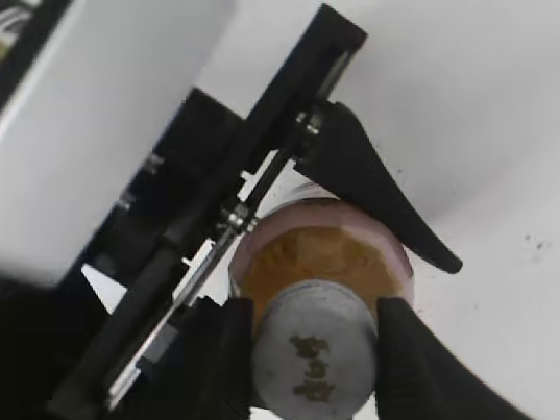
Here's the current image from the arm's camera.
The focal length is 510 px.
State the distance between the gripper fingertips and the white-grey cap at 314,353. Roughly is fine.
=> ~14 mm.
